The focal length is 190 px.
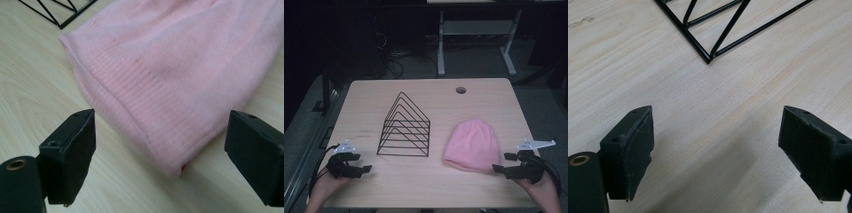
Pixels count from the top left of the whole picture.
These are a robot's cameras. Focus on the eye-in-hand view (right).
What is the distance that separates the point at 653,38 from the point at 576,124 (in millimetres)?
79

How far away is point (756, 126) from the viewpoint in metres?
0.131

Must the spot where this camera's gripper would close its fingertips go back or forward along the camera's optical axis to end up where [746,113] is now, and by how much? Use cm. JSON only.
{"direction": "forward", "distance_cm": 1.9}

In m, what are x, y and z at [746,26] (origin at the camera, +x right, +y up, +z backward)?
(0.030, 0.065, -0.160)

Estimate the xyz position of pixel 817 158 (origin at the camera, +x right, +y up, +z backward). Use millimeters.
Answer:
(41, -20, -75)

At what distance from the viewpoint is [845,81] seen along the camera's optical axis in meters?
0.155

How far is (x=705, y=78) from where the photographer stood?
0.138 meters

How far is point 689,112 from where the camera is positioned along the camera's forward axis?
0.418 feet

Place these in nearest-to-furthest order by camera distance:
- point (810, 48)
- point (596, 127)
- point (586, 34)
1. point (596, 127)
2. point (586, 34)
3. point (810, 48)

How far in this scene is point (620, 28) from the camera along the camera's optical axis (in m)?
0.141

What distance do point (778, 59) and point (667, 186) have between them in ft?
0.399

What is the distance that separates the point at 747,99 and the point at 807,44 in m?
0.075

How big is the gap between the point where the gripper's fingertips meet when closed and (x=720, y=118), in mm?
16

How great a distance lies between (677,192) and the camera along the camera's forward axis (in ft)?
0.361

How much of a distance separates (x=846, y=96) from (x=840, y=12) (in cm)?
8.7

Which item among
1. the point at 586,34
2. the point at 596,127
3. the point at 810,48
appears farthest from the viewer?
the point at 810,48

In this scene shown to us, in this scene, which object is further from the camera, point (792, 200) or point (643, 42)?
point (643, 42)

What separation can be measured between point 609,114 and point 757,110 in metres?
0.098

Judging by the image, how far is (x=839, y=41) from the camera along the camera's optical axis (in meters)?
0.169

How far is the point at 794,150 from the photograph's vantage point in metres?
0.090

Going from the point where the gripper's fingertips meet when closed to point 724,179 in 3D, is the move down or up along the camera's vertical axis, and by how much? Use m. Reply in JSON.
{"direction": "down", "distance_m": 0.036}

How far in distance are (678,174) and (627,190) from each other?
1.98 inches

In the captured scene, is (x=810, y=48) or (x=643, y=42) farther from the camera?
(x=810, y=48)

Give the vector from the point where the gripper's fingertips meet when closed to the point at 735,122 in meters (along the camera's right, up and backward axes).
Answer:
(0.013, -0.003, -0.016)

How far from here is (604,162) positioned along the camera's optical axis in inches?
2.46

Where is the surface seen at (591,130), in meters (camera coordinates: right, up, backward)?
(-0.073, -0.014, -0.114)

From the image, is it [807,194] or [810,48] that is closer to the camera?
[807,194]
